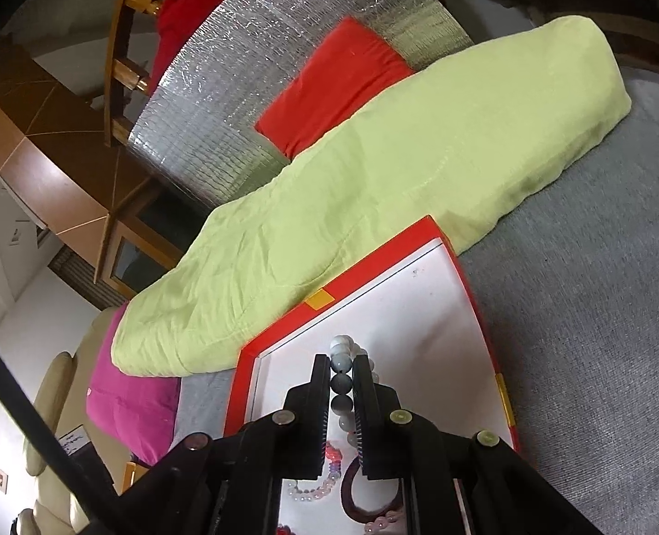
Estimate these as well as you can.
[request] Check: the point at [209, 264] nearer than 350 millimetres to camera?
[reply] no
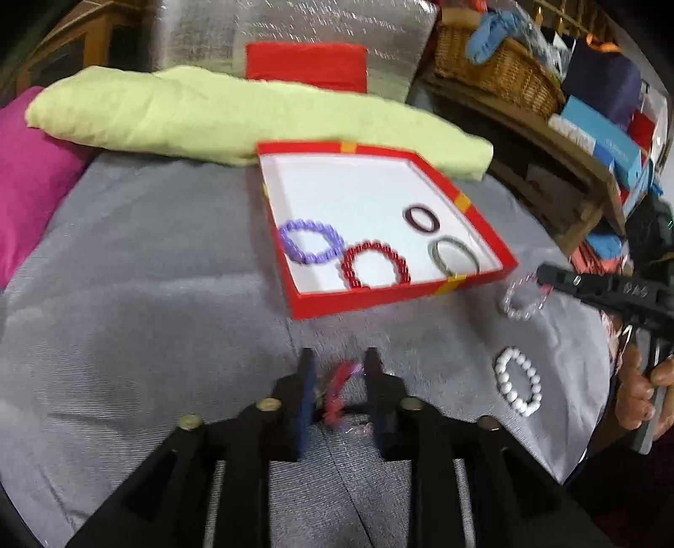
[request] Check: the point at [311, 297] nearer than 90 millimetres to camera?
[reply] no
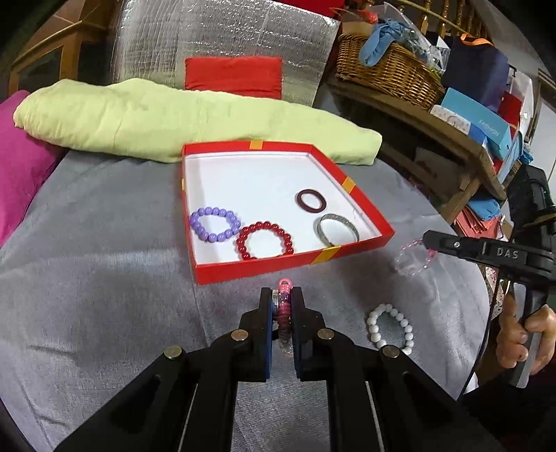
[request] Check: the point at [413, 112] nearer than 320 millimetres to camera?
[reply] no
